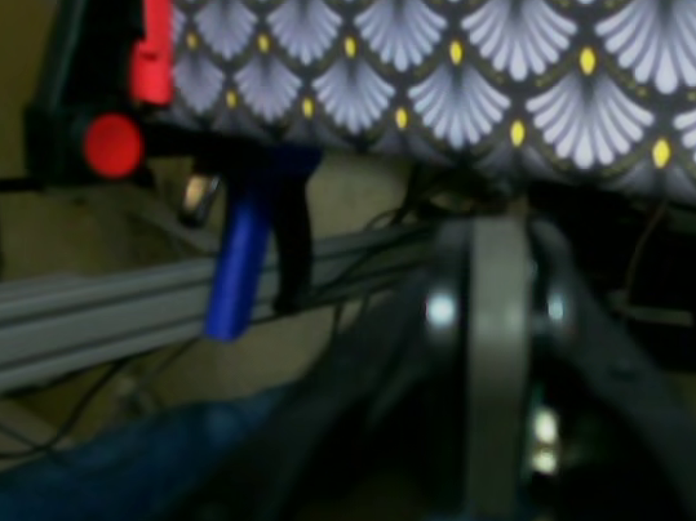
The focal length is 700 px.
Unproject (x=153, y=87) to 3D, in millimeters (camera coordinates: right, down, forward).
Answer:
(-71, -65, 290)

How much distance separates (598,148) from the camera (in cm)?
16.8

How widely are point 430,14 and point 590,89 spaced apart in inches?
2.13

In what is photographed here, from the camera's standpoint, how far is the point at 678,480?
0.06 metres

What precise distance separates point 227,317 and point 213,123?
110mm

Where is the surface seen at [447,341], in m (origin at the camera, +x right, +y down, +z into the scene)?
(0.013, 0.011, 0.093)

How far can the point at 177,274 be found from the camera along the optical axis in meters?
0.62

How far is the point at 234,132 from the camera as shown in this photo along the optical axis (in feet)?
0.89

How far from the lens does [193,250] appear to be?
1.49 m

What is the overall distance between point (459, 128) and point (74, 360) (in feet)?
1.46

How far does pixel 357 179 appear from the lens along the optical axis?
126.7 centimetres

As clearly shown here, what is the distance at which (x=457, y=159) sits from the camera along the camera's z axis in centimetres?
19.9

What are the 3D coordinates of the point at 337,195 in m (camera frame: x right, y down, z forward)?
(-0.011, -0.116, 1.305)

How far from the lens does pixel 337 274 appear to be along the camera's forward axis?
76.3cm

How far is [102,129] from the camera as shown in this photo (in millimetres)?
272
